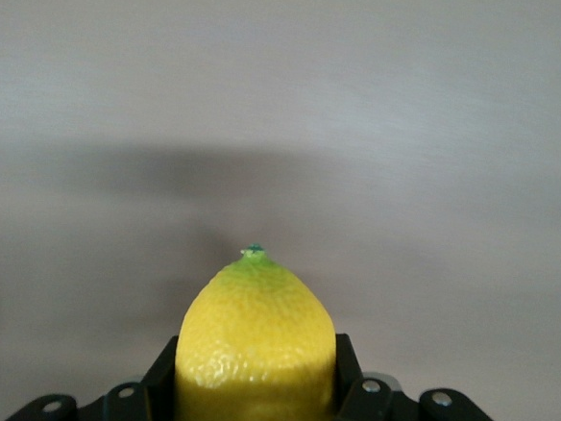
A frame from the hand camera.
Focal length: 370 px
The spot at pixel (376, 232) is at a depth of 23.0 centimetres.
Along the camera's viewing axis, the spot at pixel (103, 127) is 22.9 centimetres out.
From the viewpoint of this photo, the spot at pixel (201, 90) is 22.2 centimetres away.
Between the spot at pixel (493, 85) and the spot at pixel (379, 271), the distance is 12.8 centimetres.
The nearer to the camera, of the spot at pixel (120, 354) and the spot at pixel (493, 85), is the spot at pixel (493, 85).
In the real scene, the spot at pixel (201, 90) and the spot at pixel (267, 175) are separated by 6.4 centimetres, point to point.
The distance between the lens and the spot at pixel (379, 271) is 23.4 centimetres.
